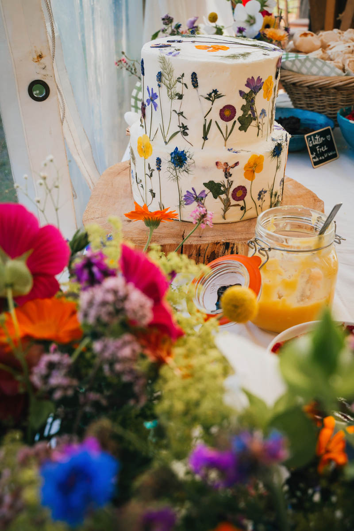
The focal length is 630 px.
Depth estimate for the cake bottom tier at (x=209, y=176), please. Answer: 92.1 cm.
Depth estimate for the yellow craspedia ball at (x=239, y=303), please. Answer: 49.9 cm.
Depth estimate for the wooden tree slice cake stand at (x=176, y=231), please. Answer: 94.4 cm.
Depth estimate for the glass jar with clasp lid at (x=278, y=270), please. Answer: 75.3 cm.
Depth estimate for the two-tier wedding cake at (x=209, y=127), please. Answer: 90.5 cm.
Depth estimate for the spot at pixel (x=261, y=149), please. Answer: 92.9 cm.
